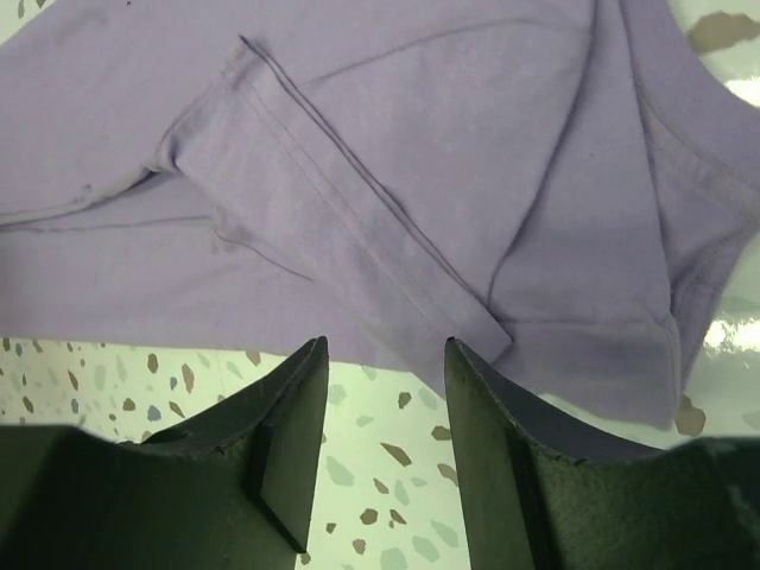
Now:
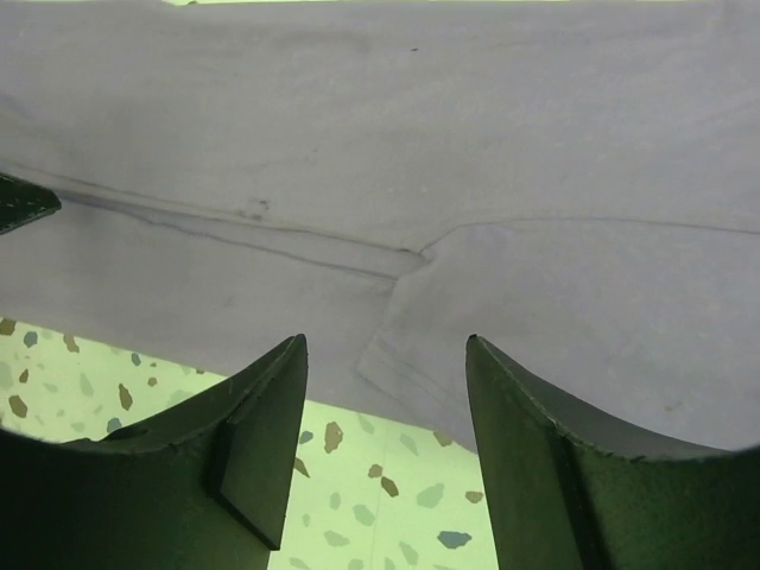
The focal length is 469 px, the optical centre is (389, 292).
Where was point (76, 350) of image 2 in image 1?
[41, 351]
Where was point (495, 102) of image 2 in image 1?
[192, 21]
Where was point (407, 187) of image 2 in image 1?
[162, 131]
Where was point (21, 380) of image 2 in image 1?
[24, 383]
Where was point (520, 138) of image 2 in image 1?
[217, 46]
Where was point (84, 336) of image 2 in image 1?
[38, 338]
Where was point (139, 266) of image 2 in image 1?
[47, 270]
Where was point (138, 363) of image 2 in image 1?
[72, 350]
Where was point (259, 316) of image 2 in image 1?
[116, 285]
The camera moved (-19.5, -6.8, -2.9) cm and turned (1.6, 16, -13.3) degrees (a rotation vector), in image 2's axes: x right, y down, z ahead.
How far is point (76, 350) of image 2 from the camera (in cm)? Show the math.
Same point in image 1: (41, 351)
Lens distortion: small
Corrected for the turn = (41, 351) rotated by (-1.6, -16, 13.3) degrees = (-232, 259)
Disparity in x = -232 - 76 = -308 px
Pixels from centre = -232 - 389 = -621 px
Depth = (focal length * move right - pixels from centre * move ahead) / disparity = (469 * (-19.5) - (-621) * (-2.9)) / (-308) = (-9145.5 - 1800.9) / (-308) = -10946.4 / (-308) = 35.5 cm
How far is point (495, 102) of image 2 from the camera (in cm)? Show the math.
Same point in image 1: (192, 21)
Lens distortion: small
Corrected for the turn = (192, 21) rotated by (-1.6, -16, 13.3) degrees = (102, -61)
Disparity in x = 102 - 495 = -393 px
Pixels from centre = 102 - 389 = -287 px
Depth = (focal length * move right - pixels from centre * move ahead) / disparity = (469 * (-19.5) - (-287) * (-2.9)) / (-393) = (-9145.5 - 832.3) / (-393) = -9977.8 / (-393) = 25.4 cm
